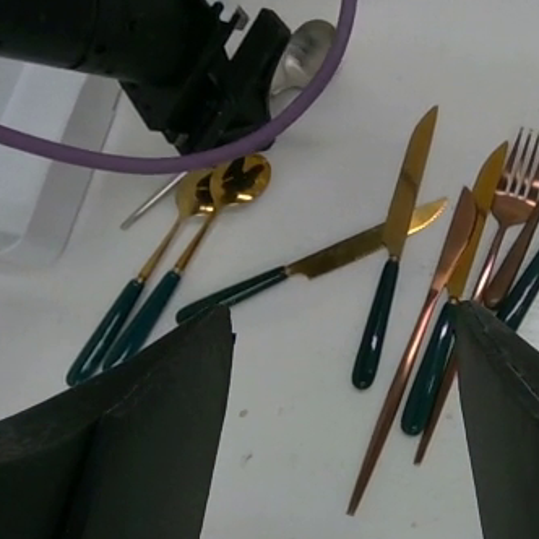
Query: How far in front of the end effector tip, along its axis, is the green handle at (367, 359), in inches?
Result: Close to 4.4 inches.
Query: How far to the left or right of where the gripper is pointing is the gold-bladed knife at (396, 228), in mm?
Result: Roughly 27 millimeters to the right.
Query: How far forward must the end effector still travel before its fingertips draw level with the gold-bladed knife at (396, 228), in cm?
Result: About 19.2 centimeters.
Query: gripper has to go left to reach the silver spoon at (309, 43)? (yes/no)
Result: yes
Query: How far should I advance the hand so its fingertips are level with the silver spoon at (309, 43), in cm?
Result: 31.8 centimeters in the pointing direction.
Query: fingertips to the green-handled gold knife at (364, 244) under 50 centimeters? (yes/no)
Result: yes
